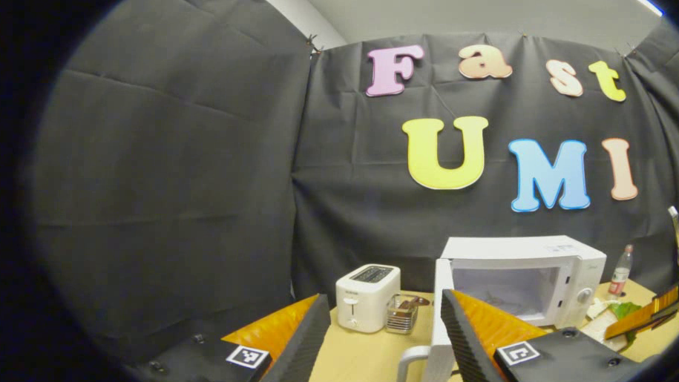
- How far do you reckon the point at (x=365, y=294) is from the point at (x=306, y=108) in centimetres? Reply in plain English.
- Around 95.7 cm, point to point.
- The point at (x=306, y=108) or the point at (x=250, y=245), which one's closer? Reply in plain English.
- The point at (x=250, y=245), I think.
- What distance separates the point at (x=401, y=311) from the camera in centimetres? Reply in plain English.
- 55.8 cm from the camera.
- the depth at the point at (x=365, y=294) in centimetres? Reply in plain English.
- 55.8 cm from the camera.
